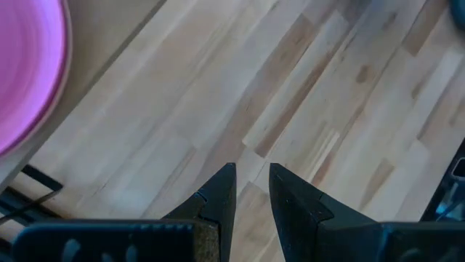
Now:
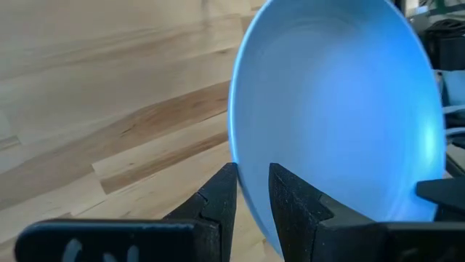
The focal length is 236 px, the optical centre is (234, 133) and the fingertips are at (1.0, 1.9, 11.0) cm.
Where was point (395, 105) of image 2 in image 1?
out of view
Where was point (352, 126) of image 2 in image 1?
out of view
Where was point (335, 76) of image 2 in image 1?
out of view
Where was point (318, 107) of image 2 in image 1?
out of view
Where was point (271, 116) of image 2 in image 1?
out of view
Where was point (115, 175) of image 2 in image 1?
[260, 141]
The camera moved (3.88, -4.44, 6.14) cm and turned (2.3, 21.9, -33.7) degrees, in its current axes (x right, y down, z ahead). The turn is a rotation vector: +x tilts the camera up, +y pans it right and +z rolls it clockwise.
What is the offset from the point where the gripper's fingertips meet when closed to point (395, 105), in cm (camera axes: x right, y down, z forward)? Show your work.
Match in image 1: out of view, so can't triangulate
Depth ≈ 18.0 cm
Right of the camera ≈ 12.5 cm
Down from the camera ≈ -2.1 cm
From the fingertips = (right, down, depth) − fingertips = (12.5, -2.1, 18.0) − (1.0, 1.9, 11.0) = (11.5, -4.0, 7.0) cm
If I closed now, would that point be between the fingertips? no
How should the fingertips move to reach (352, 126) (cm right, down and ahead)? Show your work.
Match in image 1: out of view, so can't triangulate
Depth ≈ 16.7 cm
Right of the camera ≈ 8.5 cm
Down from the camera ≈ -0.4 cm
From the fingertips = (right, down, depth) − fingertips = (8.5, -0.4, 16.7) − (1.0, 1.9, 11.0) = (7.5, -2.3, 5.7) cm
If I closed now, would that point be between the fingertips? no
